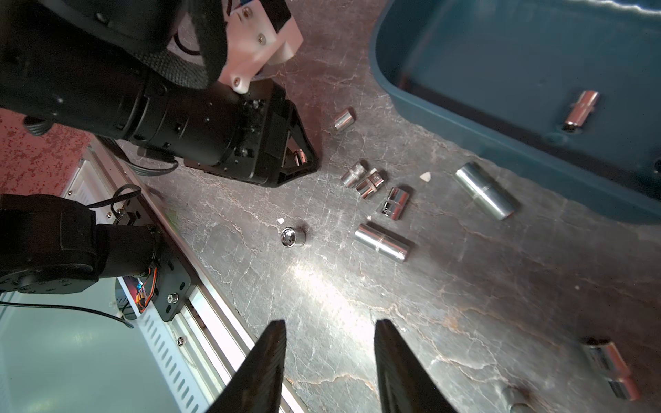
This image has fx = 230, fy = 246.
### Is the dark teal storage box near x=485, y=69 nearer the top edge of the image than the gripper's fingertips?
yes

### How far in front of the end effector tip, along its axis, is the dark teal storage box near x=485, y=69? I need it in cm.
17.1

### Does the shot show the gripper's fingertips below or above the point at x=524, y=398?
above

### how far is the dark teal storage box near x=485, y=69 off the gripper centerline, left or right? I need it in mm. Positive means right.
140

